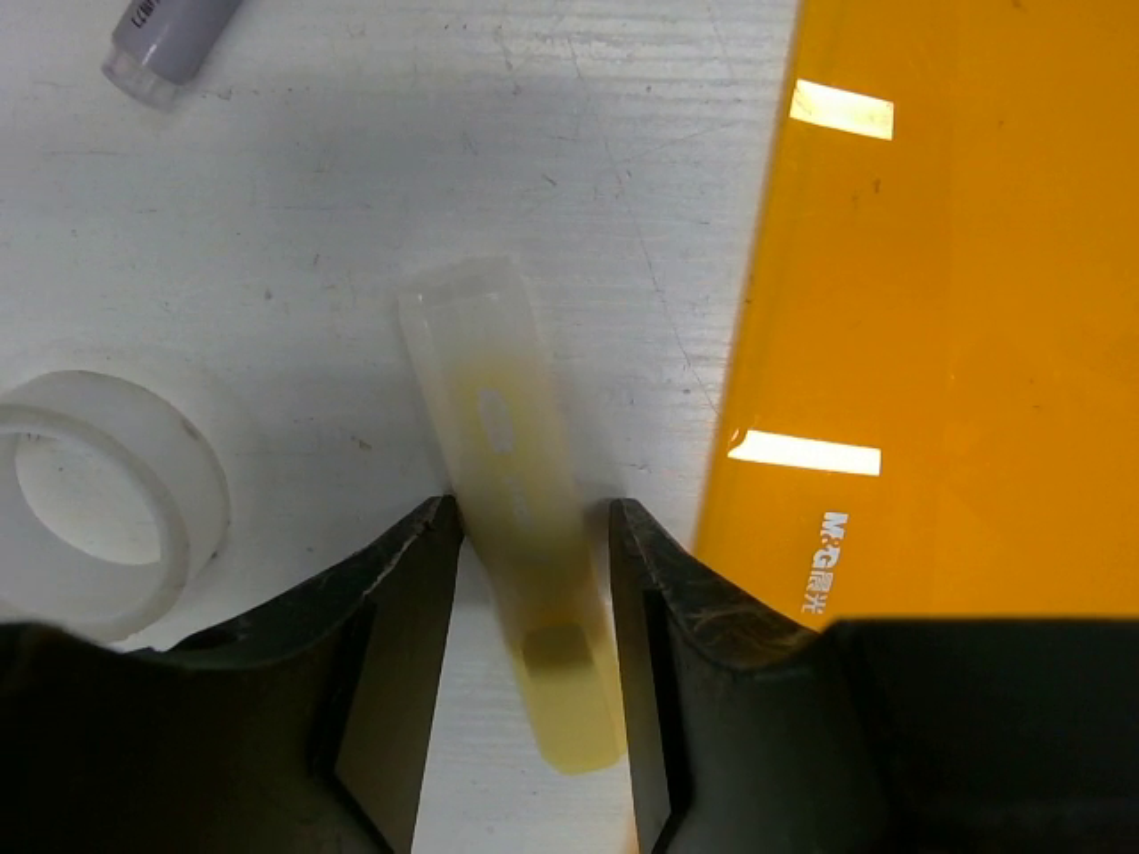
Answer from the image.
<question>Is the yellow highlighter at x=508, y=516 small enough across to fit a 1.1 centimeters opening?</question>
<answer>No.</answer>
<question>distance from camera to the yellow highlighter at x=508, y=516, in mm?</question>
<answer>Around 141 millimeters.</answer>
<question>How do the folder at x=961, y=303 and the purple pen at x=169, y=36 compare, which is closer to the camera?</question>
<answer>Should be the purple pen.</answer>
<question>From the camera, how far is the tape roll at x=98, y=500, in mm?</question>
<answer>The tape roll at x=98, y=500 sits about 146 millimeters away.</answer>
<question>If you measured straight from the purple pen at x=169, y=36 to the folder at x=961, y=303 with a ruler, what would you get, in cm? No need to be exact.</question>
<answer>It comes to 15 centimeters.</answer>
